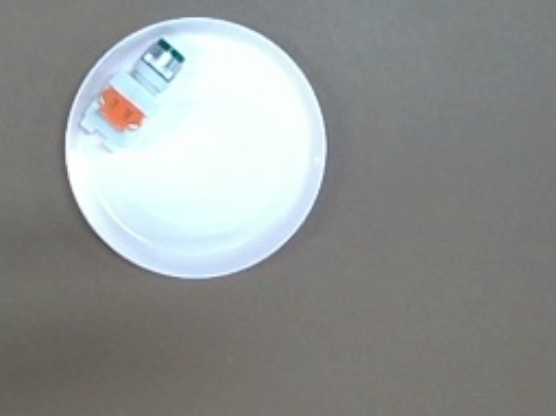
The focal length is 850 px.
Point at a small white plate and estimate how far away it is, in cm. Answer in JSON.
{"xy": [214, 186], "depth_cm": 61.3}
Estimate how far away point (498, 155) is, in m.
0.615
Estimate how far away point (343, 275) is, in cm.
62.3
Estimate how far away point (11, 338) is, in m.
0.625
